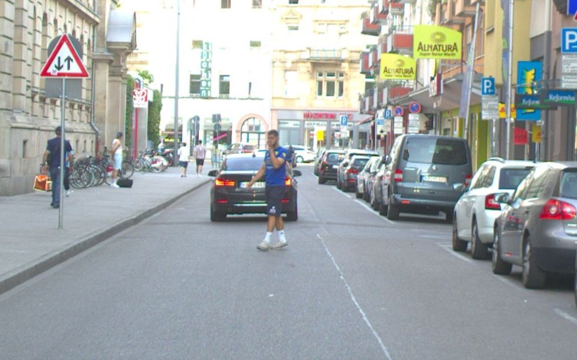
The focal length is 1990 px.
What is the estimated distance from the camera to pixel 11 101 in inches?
1993

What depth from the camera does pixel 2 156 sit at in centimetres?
4583

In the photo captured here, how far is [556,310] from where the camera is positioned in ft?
66.3

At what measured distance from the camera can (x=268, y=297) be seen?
2104 cm

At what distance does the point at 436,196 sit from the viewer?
4471 cm

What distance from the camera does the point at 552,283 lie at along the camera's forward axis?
22551 millimetres

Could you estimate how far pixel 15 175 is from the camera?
50.6m

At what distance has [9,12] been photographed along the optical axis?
50.5m
